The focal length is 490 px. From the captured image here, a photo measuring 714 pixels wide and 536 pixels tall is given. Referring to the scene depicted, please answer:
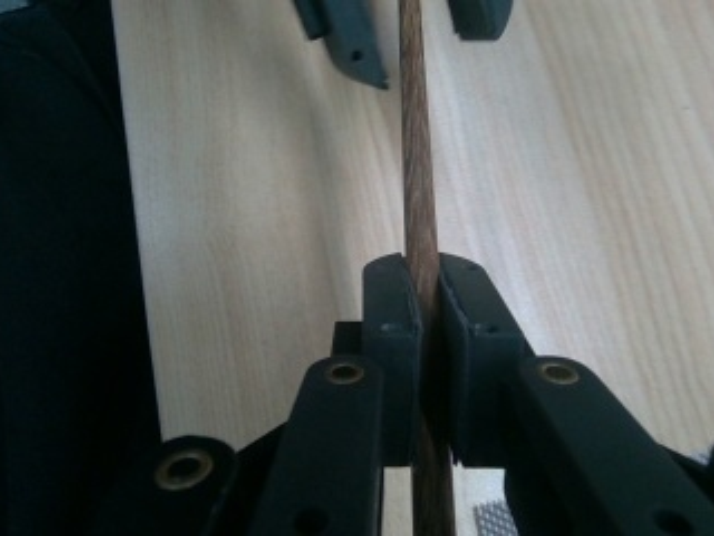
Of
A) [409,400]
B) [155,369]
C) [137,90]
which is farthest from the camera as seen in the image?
[137,90]

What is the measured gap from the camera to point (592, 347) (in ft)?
0.52

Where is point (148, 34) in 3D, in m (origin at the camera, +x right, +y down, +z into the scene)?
(-0.075, -0.085, 0.178)

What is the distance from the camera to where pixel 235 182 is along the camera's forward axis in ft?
0.55

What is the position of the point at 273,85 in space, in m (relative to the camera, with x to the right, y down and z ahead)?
(-0.030, -0.065, 0.175)

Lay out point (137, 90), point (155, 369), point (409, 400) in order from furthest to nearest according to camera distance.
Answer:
point (137, 90) → point (155, 369) → point (409, 400)

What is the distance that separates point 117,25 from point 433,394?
6.92 inches

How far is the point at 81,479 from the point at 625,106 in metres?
0.24

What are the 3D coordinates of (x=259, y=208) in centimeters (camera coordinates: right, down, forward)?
(-3.2, -2.0, 16.5)

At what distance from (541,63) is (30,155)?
0.621 feet

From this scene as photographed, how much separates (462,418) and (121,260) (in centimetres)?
14.3

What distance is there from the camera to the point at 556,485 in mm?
56

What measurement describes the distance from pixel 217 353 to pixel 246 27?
0.12m

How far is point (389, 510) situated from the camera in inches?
5.45

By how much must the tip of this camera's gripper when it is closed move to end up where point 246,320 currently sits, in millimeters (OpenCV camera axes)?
(-49, 10, 45)

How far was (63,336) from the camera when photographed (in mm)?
167

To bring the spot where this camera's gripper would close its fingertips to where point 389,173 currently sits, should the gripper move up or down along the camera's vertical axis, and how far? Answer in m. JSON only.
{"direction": "up", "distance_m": 0.039}

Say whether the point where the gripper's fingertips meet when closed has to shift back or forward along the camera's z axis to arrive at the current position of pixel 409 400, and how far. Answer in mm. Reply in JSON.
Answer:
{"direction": "back", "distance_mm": 35}

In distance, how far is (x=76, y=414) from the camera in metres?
0.17

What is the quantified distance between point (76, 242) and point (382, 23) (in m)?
0.14

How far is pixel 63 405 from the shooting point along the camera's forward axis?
0.545 feet

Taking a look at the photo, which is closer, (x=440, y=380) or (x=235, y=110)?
(x=440, y=380)

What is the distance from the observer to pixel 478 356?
0.08 meters

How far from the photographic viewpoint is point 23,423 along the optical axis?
0.16m

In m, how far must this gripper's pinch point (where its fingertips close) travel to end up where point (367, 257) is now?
0.05

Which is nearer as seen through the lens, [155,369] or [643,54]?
[155,369]
